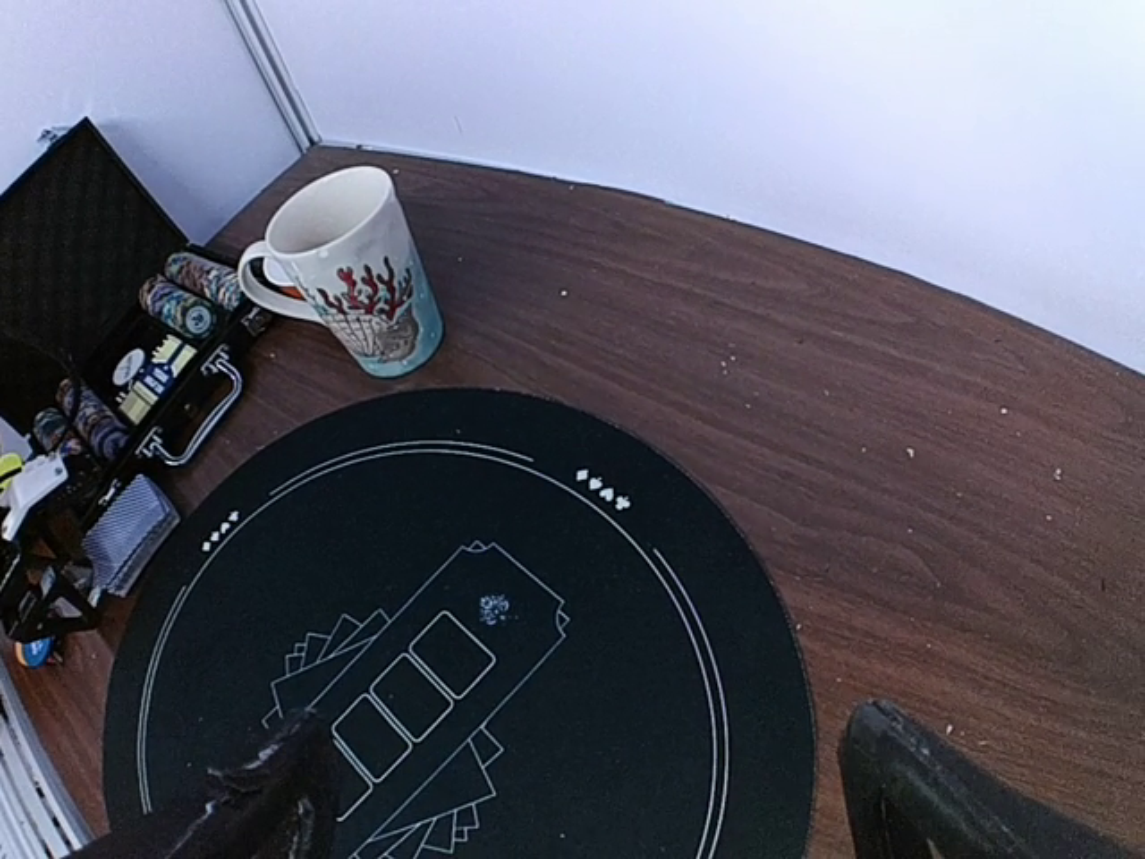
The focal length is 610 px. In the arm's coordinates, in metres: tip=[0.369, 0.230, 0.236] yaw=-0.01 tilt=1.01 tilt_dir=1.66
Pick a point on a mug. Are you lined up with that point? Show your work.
Mug: at (340, 240)
Spot straight below the gripper: (656, 775)
Offset right in the picture: about -0.159 m
Offset up in the picture: about 0.275 m
Picture right, in the arm's axes = (cos(yaw), sin(yaw)) = (cos(-0.01), sin(-0.01)) = (1.000, -0.010)
Picture up, in the arm's axes = (-sin(yaw), cos(yaw)) = (0.010, 1.000)
Move = offset right * picture right + offset up * picture up = -0.159 * (1.000, -0.010) + 0.275 * (0.010, 1.000) = (-0.156, 0.277) m
Target = tip + move = (0.369, 0.230) + (-0.156, 0.277) = (0.213, 0.507) m
Length of the move = sqrt((-0.156)^2 + 0.277^2) = 0.318 m
Lined up (within 0.02 m)? 0.318 >= 0.02, so no
